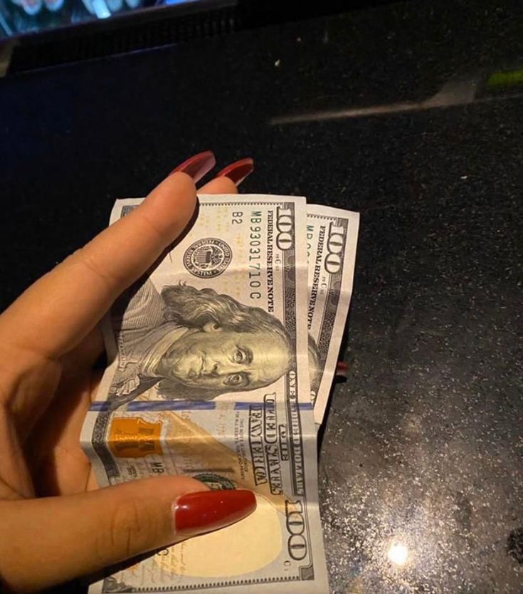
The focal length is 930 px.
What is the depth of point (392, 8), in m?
0.372
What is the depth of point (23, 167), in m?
0.359
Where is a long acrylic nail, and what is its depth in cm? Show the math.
Position in the image: (210, 511)
Edge pixels: (174, 520), (255, 499)
Size in pixels = √((255 - 174)² + (520 - 499)²) = 84 px
Actual size ≈ 2.4 cm
Distance = focal length · actual size / size in pixels = 930 · 2.4 / 84 = 26.6 cm
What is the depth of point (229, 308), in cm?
30.1
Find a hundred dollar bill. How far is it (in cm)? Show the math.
Position in the image: (328, 292)
Edge pixels: (319, 422), (332, 209)
Size in pixels = √((332 - 319)² + (422 - 209)²) = 213 px
Actual size ≈ 7.1 cm
Distance = focal length · actual size / size in pixels = 930 · 7.1 / 213 = 31.0 cm
